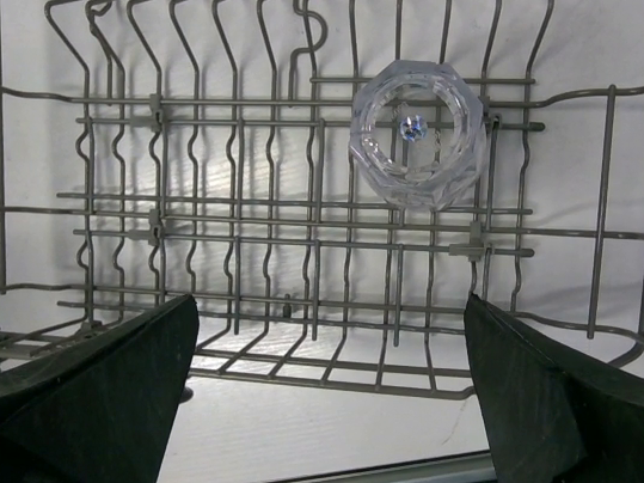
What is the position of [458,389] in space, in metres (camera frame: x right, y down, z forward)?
(0.099, 0.107, 0.334)

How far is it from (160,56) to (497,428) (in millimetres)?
343

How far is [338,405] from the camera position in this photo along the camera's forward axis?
1.153 feet

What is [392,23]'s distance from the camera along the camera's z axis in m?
0.322

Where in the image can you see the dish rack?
(300, 118)

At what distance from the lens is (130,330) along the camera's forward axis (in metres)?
0.112

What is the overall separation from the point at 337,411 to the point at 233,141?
215mm

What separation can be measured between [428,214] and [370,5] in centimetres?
14.9

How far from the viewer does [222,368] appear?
28.6cm

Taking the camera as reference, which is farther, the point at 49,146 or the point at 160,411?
the point at 49,146

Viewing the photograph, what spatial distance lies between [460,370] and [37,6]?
1.370 feet

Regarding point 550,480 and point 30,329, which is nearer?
point 550,480

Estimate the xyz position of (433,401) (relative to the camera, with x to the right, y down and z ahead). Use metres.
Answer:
(0.082, 0.117, 0.338)

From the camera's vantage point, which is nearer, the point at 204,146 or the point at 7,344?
the point at 7,344

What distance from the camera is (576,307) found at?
1.027 feet

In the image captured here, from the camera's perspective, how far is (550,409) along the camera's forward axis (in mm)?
84

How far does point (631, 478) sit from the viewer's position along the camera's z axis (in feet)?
0.196

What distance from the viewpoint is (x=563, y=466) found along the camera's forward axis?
0.079 m
